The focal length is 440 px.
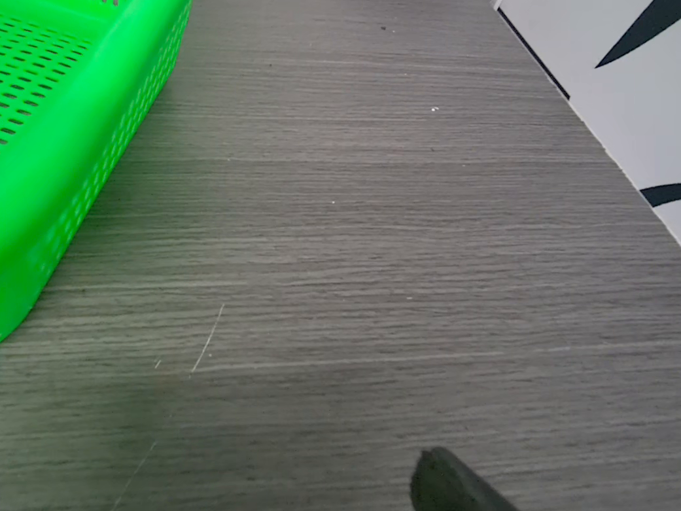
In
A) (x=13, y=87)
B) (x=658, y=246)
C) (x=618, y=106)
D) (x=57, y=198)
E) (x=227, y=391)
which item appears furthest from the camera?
(x=618, y=106)

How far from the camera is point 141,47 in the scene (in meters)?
0.103

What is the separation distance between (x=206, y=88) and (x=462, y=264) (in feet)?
0.517

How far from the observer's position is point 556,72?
0.425 meters

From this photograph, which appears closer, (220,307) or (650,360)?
(220,307)

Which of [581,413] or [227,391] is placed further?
[581,413]

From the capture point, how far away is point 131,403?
0.140m

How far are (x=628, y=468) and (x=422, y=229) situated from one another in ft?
0.348

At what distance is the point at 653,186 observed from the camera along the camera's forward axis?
1.201 feet

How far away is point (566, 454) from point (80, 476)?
168 millimetres

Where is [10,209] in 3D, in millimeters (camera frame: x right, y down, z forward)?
(-62, -8, 70)

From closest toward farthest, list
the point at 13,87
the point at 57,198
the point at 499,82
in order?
the point at 57,198, the point at 13,87, the point at 499,82

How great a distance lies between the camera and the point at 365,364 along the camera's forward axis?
7.09 inches

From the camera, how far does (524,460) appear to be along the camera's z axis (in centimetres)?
18.3

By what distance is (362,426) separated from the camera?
0.167 metres

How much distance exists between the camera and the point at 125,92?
0.097m

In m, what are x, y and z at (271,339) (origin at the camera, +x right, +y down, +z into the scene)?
(-0.028, 0.030, 0.171)

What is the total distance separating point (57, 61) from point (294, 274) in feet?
0.572

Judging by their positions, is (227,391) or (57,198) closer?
(57,198)

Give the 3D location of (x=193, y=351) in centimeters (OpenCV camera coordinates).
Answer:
(-5.4, 3.4, 15.7)

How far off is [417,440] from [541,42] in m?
0.379

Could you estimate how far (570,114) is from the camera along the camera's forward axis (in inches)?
12.72

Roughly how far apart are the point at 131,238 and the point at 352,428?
0.359 feet
